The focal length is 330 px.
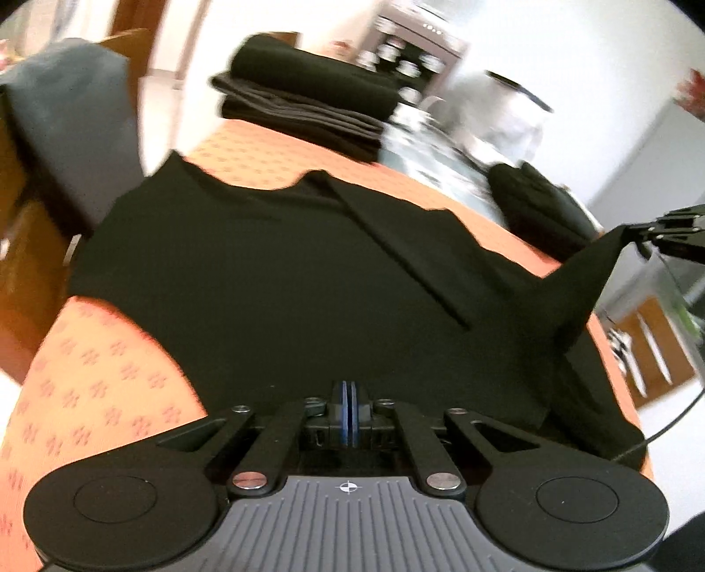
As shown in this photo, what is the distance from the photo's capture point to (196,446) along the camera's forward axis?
2.93 inches

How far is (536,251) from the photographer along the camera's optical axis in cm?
61.5

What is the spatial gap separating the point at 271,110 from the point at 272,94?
25mm

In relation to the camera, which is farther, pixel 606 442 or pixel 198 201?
pixel 606 442

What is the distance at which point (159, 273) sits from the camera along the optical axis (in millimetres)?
194

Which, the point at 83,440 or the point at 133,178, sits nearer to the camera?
the point at 83,440

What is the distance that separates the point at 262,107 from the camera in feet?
1.365

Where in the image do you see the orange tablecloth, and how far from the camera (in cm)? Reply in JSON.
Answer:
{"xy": [110, 396], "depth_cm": 14.2}

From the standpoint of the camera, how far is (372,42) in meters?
0.701

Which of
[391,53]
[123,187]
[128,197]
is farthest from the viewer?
[391,53]

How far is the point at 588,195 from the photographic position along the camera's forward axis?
1.265 metres

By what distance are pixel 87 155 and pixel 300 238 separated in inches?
8.85

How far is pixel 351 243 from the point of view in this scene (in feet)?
1.037

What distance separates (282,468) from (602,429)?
1.418ft

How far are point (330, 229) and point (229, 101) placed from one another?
0.970 feet

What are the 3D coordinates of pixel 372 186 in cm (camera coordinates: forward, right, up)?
(44.2, 3.4, 17.0)

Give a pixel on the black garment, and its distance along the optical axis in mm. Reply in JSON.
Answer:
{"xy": [273, 282], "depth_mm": 241}

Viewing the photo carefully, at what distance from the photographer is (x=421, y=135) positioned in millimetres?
835

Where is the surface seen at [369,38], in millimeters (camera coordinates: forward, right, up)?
(695, 57, 751)
